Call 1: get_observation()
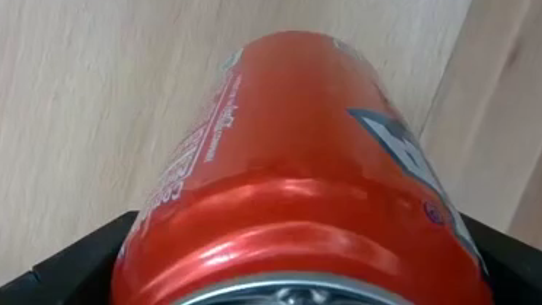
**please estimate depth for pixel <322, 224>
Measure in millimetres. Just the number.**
62

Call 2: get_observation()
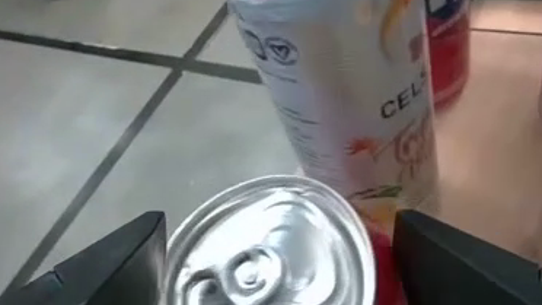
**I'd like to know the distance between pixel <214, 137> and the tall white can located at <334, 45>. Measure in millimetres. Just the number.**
1663

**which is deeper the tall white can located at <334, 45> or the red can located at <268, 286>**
tall white can

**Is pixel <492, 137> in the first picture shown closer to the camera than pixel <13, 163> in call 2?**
yes

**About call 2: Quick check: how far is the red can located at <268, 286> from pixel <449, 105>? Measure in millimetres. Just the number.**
202

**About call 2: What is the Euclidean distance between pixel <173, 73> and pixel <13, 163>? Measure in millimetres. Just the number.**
838

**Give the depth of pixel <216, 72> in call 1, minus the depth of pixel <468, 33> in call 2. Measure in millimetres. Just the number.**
-54

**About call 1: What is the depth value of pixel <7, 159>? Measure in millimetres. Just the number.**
198

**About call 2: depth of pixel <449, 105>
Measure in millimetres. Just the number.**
266

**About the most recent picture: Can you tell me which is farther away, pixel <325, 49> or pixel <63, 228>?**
pixel <63, 228>

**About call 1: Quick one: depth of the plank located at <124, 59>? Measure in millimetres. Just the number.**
188

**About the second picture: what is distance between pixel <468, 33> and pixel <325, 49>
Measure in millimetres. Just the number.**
143

